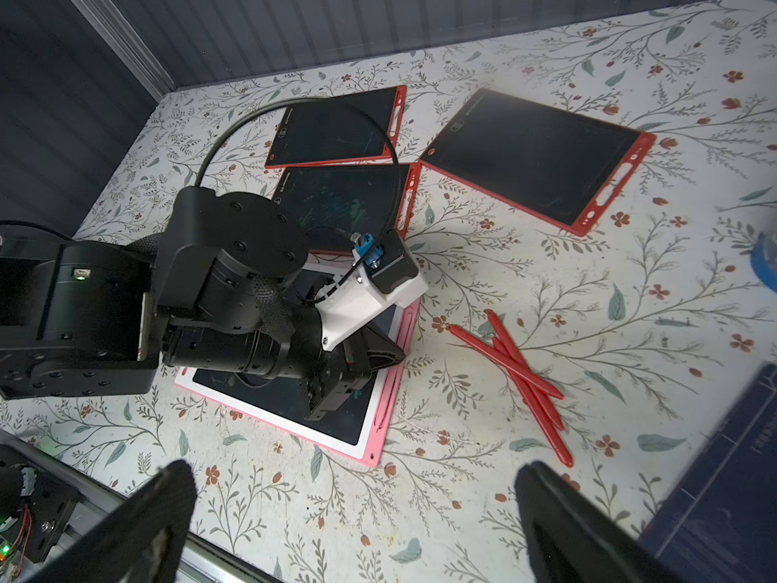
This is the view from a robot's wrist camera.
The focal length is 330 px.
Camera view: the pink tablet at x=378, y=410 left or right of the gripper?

Right

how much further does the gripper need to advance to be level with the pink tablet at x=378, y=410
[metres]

0.184 m

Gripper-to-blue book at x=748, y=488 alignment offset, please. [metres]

Right 0.261 m, down 0.124 m

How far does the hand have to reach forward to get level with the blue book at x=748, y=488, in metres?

0.085 m

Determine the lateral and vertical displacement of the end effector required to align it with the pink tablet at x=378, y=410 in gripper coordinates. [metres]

Right 0.015 m, down 0.158 m

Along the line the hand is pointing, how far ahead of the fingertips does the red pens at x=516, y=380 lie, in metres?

0.174 m

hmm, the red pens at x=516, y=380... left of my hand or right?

Right

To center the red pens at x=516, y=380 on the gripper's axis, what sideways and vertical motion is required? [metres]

Right 0.139 m, down 0.114 m

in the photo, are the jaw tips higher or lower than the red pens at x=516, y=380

Lower

